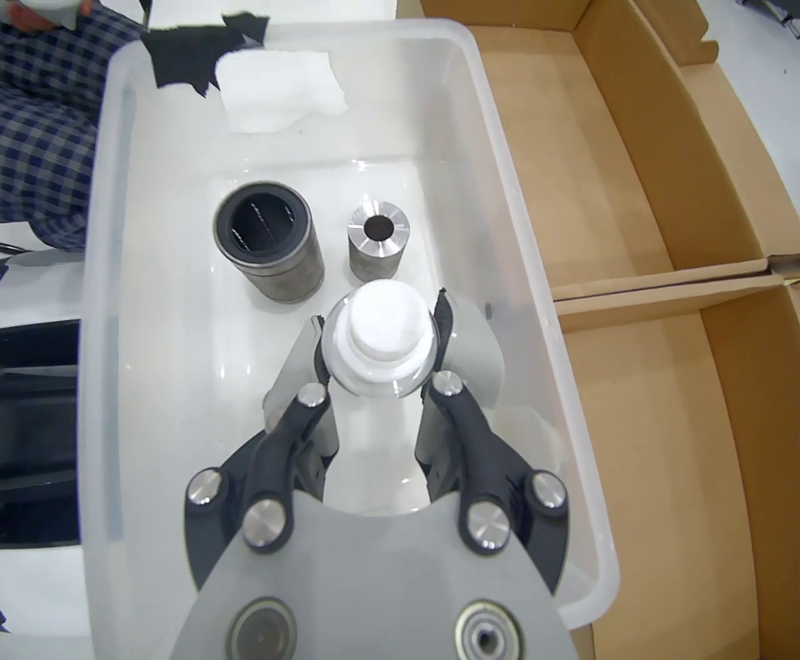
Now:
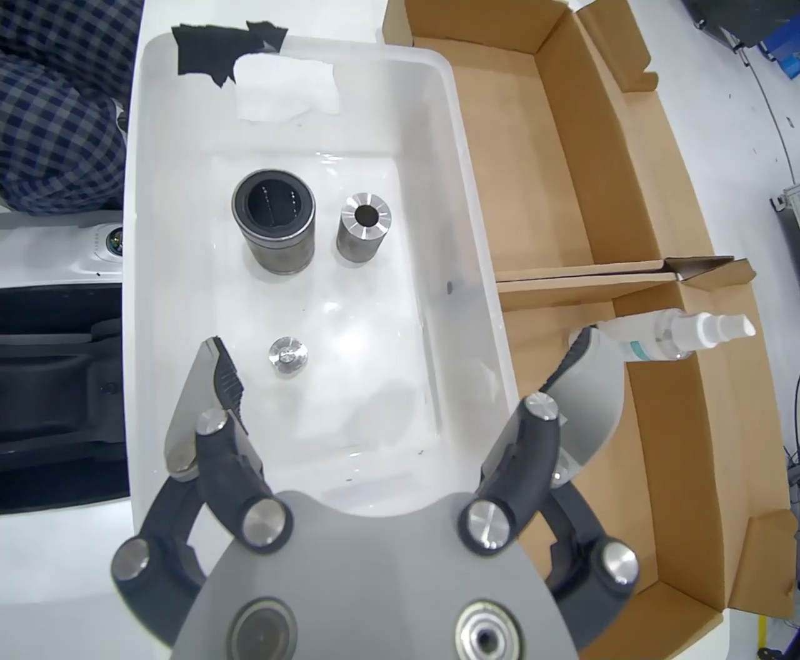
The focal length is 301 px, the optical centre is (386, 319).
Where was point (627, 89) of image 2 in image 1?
[685, 62]
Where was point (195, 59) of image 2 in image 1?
[171, 67]
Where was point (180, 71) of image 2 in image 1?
[158, 84]
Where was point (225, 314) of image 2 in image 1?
[224, 350]
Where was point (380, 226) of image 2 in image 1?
[396, 239]
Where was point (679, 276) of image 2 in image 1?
[785, 279]
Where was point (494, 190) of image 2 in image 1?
[537, 187]
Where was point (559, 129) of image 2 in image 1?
[611, 110]
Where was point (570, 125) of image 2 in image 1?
[625, 104]
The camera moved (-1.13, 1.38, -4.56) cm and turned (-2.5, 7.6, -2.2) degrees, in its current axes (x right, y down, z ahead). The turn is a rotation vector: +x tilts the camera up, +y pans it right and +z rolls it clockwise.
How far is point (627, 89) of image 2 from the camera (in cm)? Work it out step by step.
Match in image 1: (685, 62)
Lens distortion: too large to triangulate
Estimated depth ≈ 41.9 cm
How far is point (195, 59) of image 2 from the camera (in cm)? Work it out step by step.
Match in image 1: (171, 67)
Lens distortion: too large to triangulate
Estimated depth ≈ 17.7 cm
